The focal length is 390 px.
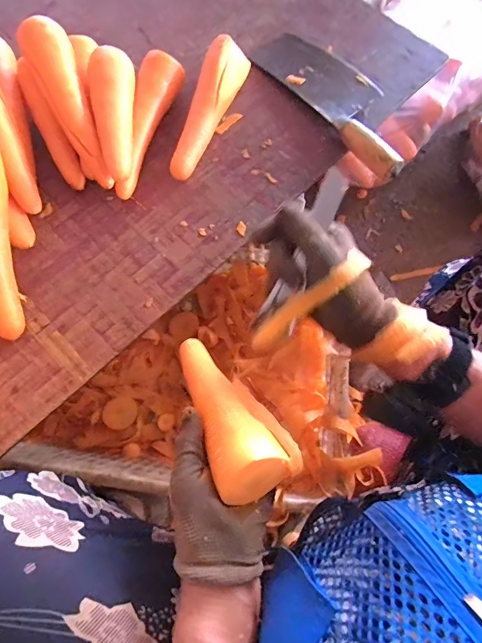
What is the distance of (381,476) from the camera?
0.471 metres

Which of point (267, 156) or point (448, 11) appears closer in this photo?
point (267, 156)

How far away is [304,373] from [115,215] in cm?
33.3

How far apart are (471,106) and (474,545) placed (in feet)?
2.916

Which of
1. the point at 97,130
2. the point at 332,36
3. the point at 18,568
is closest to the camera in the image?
the point at 18,568

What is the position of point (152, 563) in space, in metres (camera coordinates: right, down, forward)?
(-0.075, 0.206, 0.335)

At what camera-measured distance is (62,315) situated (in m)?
0.446

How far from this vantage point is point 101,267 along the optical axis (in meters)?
0.468

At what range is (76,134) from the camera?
17.54 inches

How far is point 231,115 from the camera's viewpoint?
511 mm

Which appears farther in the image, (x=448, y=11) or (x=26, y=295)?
(x=448, y=11)

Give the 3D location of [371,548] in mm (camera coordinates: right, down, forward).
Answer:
(91, 159, 275)

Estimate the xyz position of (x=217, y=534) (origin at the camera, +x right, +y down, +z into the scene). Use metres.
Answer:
(-0.018, 0.165, 0.305)

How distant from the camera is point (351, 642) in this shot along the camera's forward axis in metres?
0.236

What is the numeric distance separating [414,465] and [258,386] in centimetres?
23.8

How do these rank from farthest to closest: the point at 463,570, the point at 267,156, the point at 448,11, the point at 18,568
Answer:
the point at 448,11, the point at 267,156, the point at 18,568, the point at 463,570

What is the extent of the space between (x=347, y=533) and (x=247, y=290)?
413 mm

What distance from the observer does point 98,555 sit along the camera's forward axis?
31.9 cm

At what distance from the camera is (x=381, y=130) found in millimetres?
771

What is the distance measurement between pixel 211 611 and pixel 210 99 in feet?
1.686

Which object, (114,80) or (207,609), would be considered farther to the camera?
(114,80)

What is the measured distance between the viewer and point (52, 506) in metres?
0.330
